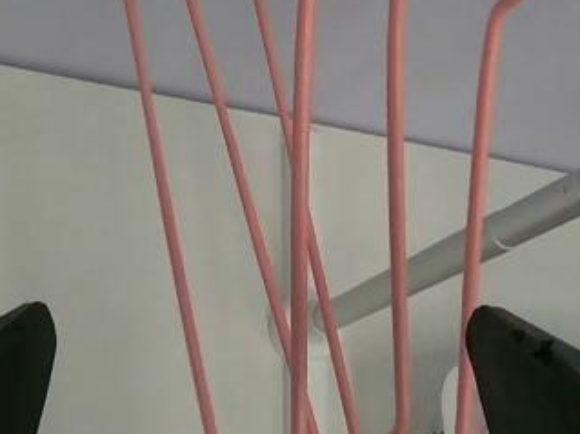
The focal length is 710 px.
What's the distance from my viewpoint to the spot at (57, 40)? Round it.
0.54 m

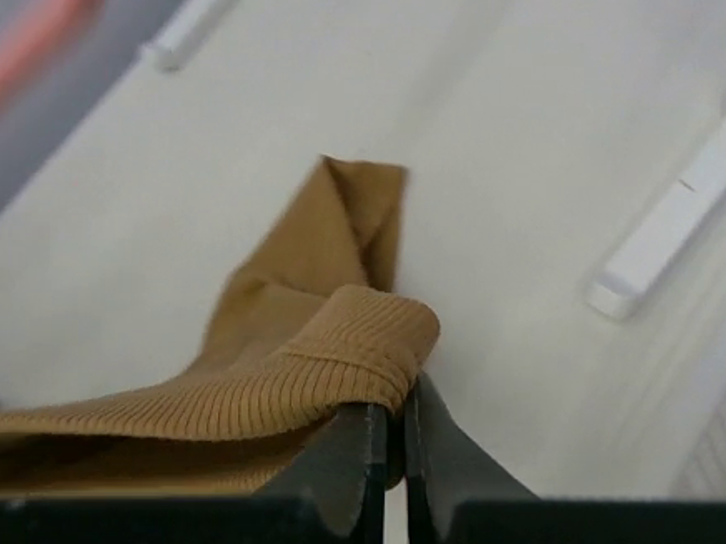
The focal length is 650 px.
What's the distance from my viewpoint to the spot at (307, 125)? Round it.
0.56 m

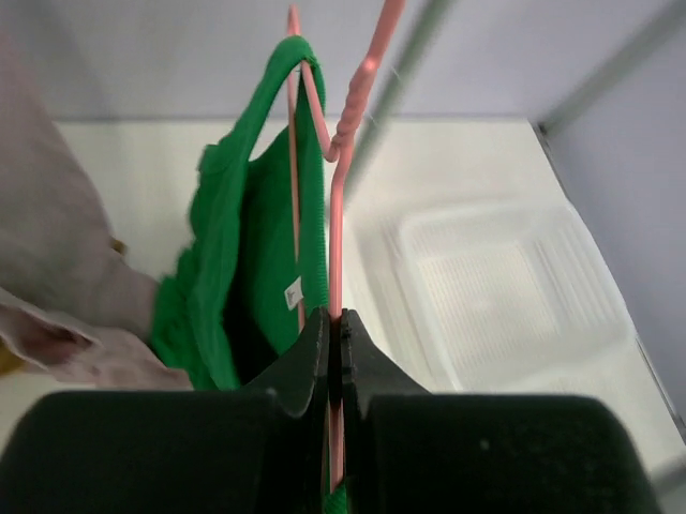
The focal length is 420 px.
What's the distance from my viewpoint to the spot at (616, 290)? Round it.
0.64 m

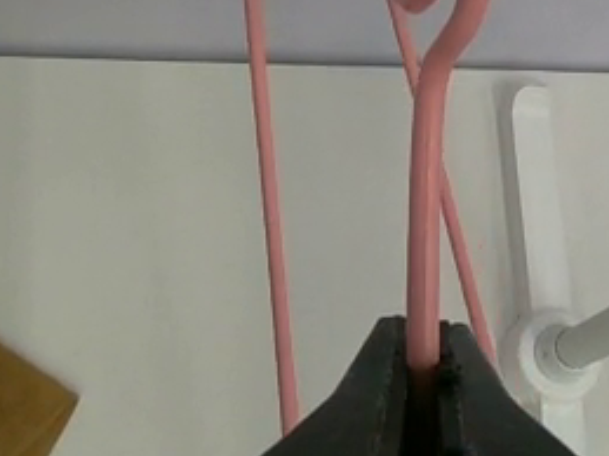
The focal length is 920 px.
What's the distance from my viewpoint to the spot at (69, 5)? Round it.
0.52 m

